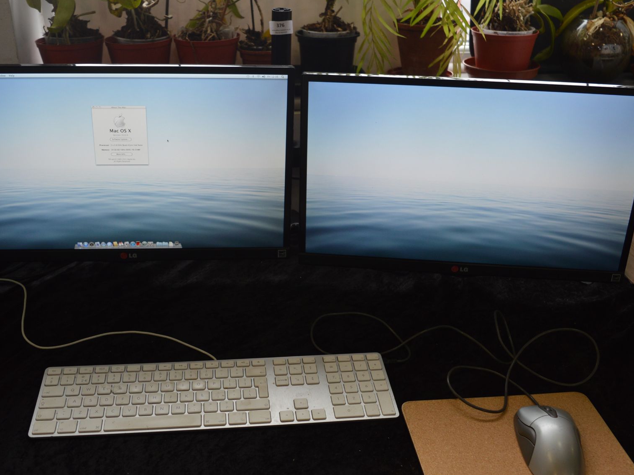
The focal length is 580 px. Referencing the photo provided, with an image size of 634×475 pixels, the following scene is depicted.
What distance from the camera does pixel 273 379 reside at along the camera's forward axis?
845 mm

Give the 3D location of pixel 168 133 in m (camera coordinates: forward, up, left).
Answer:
(0.89, 0.16, 0.23)

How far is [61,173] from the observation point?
0.89 m

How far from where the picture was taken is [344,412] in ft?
2.62

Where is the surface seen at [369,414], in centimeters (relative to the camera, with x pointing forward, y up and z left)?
(80, -24, -7)

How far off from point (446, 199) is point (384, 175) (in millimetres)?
106

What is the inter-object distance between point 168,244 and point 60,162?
0.21 m

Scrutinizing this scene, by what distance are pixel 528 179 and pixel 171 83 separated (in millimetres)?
561

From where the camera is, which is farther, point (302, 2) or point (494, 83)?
point (302, 2)

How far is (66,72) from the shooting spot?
0.85 metres

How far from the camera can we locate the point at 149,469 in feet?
2.36

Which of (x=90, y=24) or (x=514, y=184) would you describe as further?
(x=90, y=24)

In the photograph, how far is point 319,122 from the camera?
0.89 metres

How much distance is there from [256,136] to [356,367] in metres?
0.38

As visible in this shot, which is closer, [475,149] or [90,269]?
[475,149]

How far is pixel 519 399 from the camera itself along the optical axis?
85 cm

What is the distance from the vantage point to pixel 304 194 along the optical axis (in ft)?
3.05

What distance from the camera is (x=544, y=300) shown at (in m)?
1.08

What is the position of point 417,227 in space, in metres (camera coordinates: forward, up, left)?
(0.94, 0.02, -0.16)

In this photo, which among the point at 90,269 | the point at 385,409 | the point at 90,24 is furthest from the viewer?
the point at 90,24

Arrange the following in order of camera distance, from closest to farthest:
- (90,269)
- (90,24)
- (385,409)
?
(385,409) < (90,269) < (90,24)

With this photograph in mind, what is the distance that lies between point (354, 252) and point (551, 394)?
362 millimetres

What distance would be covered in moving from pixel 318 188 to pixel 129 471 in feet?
1.60
